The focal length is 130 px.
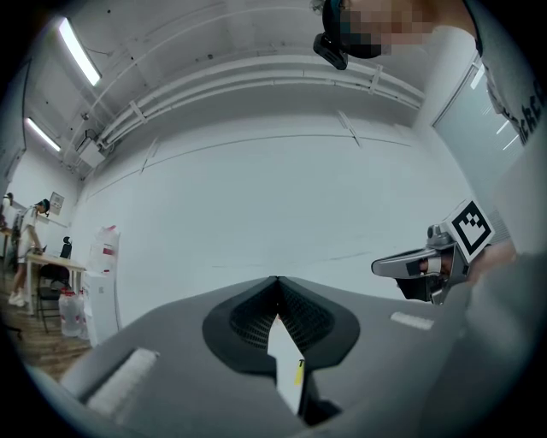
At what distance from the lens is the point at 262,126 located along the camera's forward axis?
1.139 m

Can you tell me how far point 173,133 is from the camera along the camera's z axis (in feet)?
4.152

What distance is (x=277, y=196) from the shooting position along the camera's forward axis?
2.816 ft

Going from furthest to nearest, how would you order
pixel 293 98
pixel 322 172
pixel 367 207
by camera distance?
pixel 293 98
pixel 322 172
pixel 367 207

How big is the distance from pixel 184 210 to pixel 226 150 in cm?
63.7

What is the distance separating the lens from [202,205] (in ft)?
2.848

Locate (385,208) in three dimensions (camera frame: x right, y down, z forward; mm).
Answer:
(825, -68, 786)

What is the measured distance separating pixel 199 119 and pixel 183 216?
4.583 ft

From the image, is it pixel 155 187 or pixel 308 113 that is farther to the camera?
pixel 308 113

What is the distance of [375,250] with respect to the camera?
69.5 centimetres

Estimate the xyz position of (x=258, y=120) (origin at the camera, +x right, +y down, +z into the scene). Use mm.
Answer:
(-167, -1041, 1182)

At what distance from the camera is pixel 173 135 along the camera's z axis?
124.1 centimetres

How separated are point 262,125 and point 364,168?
3.418ft

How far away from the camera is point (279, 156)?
38.42 inches

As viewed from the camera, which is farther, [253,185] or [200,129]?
[200,129]

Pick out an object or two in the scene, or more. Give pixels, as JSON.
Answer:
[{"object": "yellow knife", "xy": [299, 373]}]

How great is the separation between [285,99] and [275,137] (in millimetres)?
880

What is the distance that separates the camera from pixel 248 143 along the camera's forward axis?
1.055m
